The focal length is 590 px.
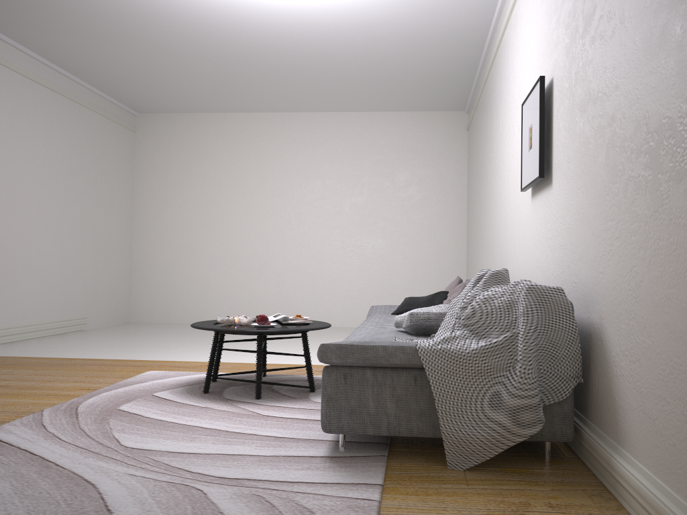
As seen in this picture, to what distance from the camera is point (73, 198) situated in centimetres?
752

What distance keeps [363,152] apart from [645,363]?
7246 millimetres

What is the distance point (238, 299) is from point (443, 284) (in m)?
3.08

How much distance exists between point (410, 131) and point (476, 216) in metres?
2.12

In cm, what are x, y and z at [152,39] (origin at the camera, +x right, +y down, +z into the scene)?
(-224, -228, 620)

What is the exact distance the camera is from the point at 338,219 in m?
8.86

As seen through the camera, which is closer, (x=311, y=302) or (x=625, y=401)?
(x=625, y=401)

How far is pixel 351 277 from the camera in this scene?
8.82m

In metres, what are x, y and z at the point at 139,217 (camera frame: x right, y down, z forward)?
(-3.48, -0.62, 9.10)

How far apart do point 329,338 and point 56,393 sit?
3.82 meters

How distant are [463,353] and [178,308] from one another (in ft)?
24.0

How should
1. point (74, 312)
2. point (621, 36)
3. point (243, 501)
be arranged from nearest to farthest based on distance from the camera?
point (243, 501)
point (621, 36)
point (74, 312)

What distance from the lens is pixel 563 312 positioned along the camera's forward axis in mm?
2477

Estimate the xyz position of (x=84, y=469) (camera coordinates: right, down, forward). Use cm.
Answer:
(-111, 83, 233)

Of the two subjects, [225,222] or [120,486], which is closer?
[120,486]

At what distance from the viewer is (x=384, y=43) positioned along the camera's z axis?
621cm

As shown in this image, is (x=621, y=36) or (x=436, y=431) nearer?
(x=621, y=36)

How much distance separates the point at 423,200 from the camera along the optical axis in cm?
876

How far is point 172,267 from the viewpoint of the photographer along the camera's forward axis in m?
9.04

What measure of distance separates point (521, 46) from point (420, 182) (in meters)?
4.49

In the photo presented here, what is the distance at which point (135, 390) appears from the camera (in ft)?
12.7

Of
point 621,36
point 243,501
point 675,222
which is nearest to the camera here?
point 675,222

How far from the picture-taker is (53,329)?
23.3ft
